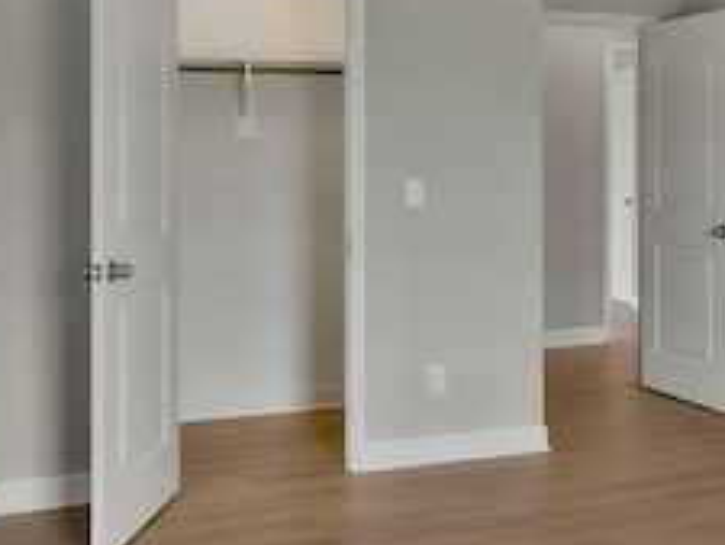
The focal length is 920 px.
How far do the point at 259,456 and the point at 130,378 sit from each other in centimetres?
100

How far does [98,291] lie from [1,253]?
74 centimetres

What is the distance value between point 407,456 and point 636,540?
47.0 inches

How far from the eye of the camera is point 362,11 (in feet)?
12.5

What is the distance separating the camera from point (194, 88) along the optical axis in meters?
4.80

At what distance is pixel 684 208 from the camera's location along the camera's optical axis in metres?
4.67

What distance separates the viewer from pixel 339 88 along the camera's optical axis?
4.86 meters

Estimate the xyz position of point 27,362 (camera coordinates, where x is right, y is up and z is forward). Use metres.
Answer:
(-1.17, -0.31, 3.82)

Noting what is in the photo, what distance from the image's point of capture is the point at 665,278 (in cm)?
488

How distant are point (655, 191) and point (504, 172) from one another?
1374 mm

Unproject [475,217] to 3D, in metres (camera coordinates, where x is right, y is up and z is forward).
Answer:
(0.51, 0.24, 4.01)

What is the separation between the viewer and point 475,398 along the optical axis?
13.4ft

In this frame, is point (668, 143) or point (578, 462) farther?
point (668, 143)

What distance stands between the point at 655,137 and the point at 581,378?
1535 mm

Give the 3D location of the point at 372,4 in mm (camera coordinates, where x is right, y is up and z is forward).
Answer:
(61, 1122, 3832)

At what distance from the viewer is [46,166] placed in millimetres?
3746

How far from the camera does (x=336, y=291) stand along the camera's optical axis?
496 cm

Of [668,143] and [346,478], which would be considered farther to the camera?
[668,143]

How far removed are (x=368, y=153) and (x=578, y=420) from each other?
5.81 ft

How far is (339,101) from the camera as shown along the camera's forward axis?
4.87 m
